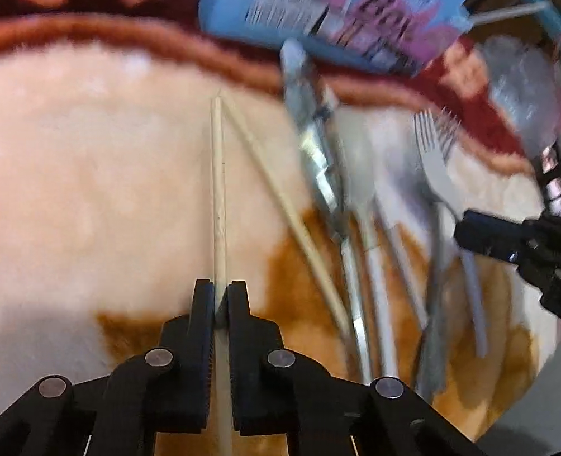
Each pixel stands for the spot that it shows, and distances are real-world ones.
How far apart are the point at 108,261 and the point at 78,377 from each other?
0.157 feet

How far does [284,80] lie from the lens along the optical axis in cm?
18.4

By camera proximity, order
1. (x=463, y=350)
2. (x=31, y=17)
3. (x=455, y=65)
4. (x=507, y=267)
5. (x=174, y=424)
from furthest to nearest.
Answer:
(x=455, y=65) → (x=507, y=267) → (x=463, y=350) → (x=31, y=17) → (x=174, y=424)

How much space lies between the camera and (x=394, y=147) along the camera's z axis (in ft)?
0.690

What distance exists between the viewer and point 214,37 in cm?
17.4

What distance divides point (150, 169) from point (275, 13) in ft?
0.383

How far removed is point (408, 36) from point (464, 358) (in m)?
0.218

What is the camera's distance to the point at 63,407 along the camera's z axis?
0.056 metres

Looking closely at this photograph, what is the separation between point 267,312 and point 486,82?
1.339 ft

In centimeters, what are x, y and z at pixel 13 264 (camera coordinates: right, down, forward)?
(-10.0, 1.6, 10.2)

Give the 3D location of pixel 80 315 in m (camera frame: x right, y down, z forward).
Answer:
(-0.073, 0.035, 0.111)

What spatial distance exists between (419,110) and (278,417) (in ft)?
0.786

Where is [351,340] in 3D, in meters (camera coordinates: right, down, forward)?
(0.035, 0.054, 0.158)

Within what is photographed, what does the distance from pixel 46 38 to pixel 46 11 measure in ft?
0.116

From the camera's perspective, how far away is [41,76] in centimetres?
12.1

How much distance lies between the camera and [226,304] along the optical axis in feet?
0.388

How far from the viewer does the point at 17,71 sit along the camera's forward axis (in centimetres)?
11.6

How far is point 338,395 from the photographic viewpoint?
0.231ft

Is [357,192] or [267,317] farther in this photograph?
[357,192]

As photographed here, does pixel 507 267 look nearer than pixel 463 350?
No

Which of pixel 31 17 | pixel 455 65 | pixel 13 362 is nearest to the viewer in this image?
pixel 13 362

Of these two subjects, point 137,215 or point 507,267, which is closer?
point 137,215

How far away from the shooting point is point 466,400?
0.188m
